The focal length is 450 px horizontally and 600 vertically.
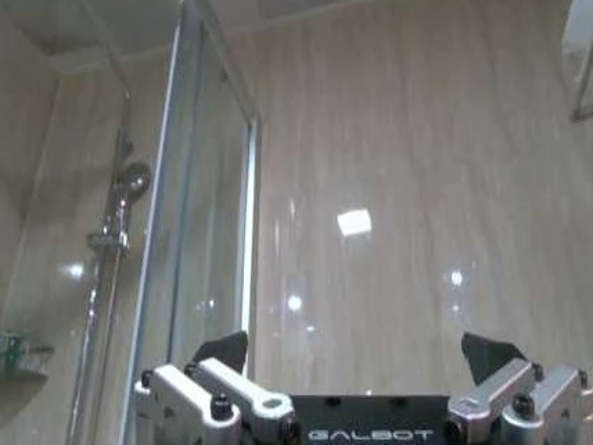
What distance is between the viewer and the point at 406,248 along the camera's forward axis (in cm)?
131.9

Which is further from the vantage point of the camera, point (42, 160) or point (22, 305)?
point (42, 160)

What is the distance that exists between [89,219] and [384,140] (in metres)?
1.042

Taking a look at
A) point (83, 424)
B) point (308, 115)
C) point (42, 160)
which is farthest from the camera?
point (42, 160)

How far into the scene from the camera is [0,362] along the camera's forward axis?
1.430 meters

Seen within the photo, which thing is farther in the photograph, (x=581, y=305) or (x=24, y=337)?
(x=24, y=337)

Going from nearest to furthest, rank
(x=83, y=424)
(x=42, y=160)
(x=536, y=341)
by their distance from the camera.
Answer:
(x=536, y=341), (x=83, y=424), (x=42, y=160)

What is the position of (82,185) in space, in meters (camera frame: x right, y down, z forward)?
(-0.769, -0.105, 1.699)

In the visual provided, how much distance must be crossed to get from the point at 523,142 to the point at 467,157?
0.172 meters

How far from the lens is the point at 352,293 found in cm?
131.6

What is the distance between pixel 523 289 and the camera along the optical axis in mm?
1199

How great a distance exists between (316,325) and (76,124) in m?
1.151

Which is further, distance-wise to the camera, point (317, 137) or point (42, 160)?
point (42, 160)

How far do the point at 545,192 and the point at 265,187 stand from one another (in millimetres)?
867

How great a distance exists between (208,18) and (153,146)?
20.62 inches

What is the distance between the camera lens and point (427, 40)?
1.552 metres

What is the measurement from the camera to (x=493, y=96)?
4.630ft

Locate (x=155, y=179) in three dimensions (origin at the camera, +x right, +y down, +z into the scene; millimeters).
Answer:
(-300, -71, 1002)

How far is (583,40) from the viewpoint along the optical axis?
2.910ft

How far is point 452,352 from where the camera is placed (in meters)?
1.194

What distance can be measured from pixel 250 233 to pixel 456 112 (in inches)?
28.61

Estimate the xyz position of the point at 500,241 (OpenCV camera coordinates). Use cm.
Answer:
(59.1, 4.1, 125.5)

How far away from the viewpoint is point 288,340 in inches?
51.89
